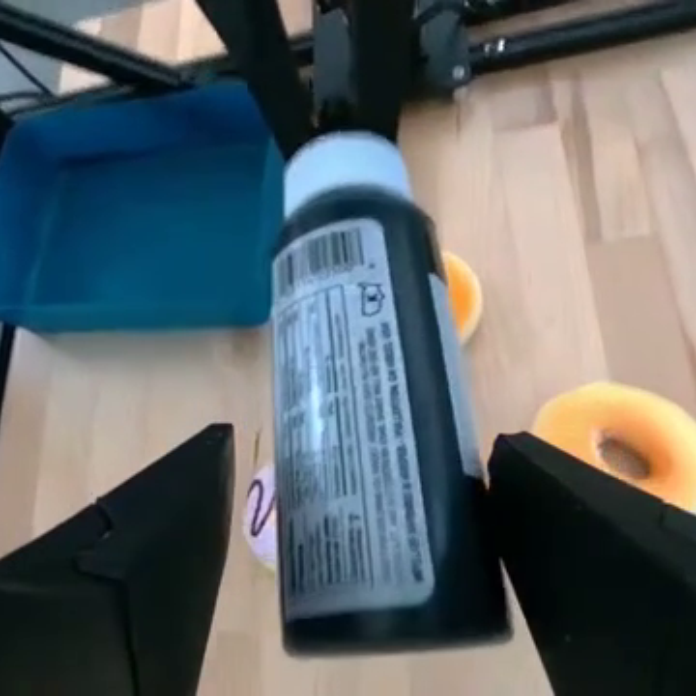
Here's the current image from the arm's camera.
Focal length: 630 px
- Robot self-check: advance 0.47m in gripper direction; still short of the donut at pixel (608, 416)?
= no
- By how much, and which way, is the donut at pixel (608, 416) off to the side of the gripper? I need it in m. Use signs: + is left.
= -0.163
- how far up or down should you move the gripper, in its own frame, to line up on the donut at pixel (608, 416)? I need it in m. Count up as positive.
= -0.109
